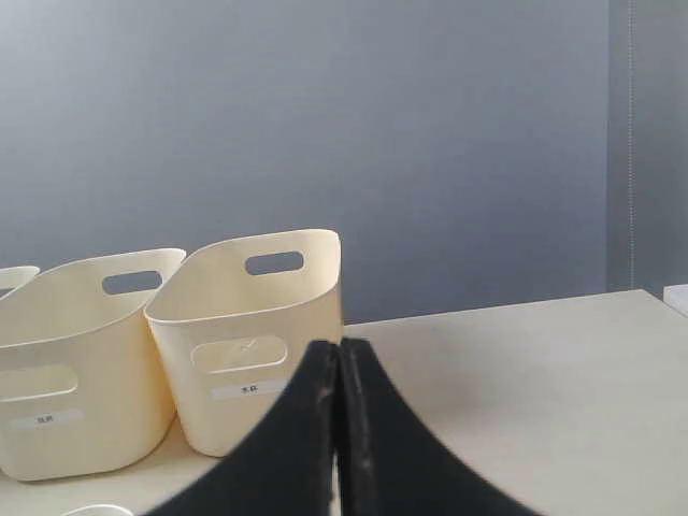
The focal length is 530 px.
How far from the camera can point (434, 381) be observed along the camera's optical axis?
1.851 ft

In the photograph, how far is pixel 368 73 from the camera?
3.058ft

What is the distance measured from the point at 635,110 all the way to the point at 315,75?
1.865ft

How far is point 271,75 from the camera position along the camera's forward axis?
931 millimetres

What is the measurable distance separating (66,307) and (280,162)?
451mm

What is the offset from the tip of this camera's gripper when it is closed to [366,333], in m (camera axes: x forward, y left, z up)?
(0.568, -0.031, -0.095)

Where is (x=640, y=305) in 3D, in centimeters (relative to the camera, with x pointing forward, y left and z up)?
(66.5, -37.0, -8.7)

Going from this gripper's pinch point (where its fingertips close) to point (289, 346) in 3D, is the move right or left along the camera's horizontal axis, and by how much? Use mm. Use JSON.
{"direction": "left", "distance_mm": 44}

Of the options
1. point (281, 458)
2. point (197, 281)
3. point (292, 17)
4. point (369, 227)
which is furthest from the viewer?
point (369, 227)

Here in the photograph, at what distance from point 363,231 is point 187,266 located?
1.529 feet

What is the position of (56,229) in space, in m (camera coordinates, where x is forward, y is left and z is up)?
(1.021, 0.547, 0.013)

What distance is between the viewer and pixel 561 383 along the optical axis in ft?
1.744

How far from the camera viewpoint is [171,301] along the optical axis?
21.20 inches

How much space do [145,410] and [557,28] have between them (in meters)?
0.862

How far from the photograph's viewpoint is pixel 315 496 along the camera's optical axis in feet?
0.205

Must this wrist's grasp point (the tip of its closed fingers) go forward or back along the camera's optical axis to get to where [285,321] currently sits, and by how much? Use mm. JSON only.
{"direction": "forward", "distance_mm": 317}

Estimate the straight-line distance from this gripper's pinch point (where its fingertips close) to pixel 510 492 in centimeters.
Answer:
35.3

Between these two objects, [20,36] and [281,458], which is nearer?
[281,458]

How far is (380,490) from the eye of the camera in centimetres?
6.4

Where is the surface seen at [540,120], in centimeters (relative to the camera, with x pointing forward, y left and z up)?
(95.9, -35.5, 20.7)

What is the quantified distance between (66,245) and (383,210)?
0.615 metres

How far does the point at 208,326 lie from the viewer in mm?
435

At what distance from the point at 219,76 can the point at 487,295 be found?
25.71 inches

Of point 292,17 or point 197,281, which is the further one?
point 292,17

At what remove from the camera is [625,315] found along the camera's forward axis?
0.646m

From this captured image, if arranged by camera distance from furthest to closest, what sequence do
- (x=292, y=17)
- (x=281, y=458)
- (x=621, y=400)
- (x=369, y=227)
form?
(x=369, y=227)
(x=292, y=17)
(x=621, y=400)
(x=281, y=458)

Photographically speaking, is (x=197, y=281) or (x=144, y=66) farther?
(x=144, y=66)
